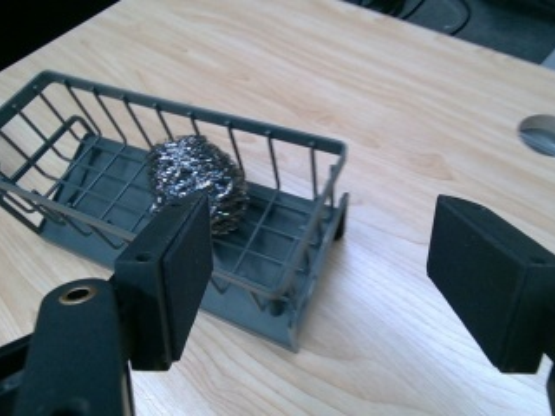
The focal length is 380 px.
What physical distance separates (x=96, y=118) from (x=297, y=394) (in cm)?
33.0

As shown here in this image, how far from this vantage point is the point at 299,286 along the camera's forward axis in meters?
0.238

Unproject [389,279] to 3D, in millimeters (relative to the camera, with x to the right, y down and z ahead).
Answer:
(78, 50, 261)

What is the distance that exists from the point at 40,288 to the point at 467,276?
12.35 inches

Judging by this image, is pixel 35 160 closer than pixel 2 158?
Yes

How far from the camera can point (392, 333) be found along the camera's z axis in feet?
0.790

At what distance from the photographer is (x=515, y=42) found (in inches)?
49.71

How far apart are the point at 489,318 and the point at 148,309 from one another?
0.067m

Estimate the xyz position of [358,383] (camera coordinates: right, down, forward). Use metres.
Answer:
(0.049, 0.107, 0.228)

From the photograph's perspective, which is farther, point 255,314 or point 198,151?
point 255,314

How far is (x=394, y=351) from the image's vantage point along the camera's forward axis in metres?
0.235

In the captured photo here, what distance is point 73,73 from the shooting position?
0.441 meters

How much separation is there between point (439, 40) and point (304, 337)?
1.113 ft

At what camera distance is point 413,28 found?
0.410 m

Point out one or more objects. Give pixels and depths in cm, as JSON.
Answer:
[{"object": "steel wool", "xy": [196, 177], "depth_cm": 20.2}, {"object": "basket", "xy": [158, 108], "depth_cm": 24.4}]

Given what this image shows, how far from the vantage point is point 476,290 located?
0.258ft

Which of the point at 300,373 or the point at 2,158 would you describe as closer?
the point at 300,373

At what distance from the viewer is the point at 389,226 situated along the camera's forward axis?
0.283m
